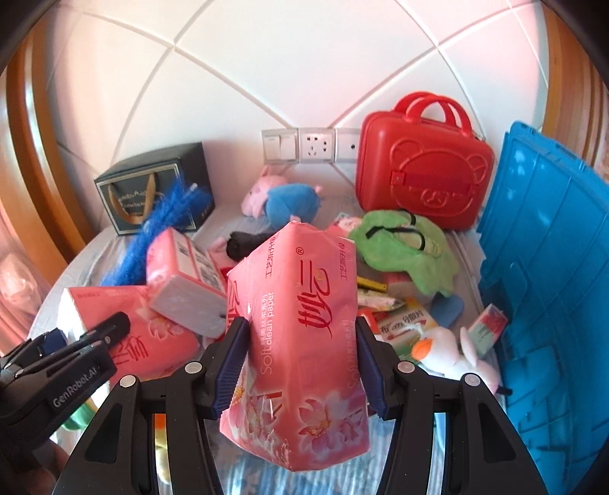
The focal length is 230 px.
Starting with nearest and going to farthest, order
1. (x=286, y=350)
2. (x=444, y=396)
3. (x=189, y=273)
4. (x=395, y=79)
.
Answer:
1. (x=444, y=396)
2. (x=286, y=350)
3. (x=189, y=273)
4. (x=395, y=79)

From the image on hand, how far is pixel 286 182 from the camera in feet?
1.667

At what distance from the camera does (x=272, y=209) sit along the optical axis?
0.443 metres

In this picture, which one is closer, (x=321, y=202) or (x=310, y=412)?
(x=310, y=412)

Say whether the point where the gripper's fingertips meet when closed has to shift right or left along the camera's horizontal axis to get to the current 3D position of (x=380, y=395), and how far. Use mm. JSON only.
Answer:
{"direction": "right", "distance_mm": 27}

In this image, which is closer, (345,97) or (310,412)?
(310,412)

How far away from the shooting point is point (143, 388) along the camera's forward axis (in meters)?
0.063

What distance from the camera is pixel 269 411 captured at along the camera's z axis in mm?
80

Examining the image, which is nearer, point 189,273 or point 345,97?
point 189,273

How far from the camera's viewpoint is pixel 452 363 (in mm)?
191

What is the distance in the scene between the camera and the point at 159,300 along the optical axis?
0.577 feet

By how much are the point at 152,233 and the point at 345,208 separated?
16.81 inches

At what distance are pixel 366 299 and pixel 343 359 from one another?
199 millimetres

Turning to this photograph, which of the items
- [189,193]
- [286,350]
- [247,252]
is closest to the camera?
[286,350]

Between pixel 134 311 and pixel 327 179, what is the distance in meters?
0.513

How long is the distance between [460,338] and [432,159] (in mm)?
329

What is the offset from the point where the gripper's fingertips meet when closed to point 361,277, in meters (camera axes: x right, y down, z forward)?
(0.095, -0.010, 0.231)

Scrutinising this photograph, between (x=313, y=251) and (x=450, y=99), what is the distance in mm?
452

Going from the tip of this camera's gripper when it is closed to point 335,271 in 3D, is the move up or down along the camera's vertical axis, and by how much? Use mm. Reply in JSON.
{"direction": "up", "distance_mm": 31}

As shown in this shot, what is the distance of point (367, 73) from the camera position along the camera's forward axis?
37.9 centimetres

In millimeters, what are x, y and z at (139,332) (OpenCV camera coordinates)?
(-130, 58, 152)

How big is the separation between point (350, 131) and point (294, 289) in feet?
1.651

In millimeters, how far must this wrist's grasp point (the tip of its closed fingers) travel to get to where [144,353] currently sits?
129

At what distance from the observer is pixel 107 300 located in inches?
5.39

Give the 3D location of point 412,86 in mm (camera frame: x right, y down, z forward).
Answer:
(262, -405, 390)

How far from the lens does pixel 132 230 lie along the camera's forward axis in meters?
0.491

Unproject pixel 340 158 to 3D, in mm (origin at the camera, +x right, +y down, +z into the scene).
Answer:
(97, -244, 520)
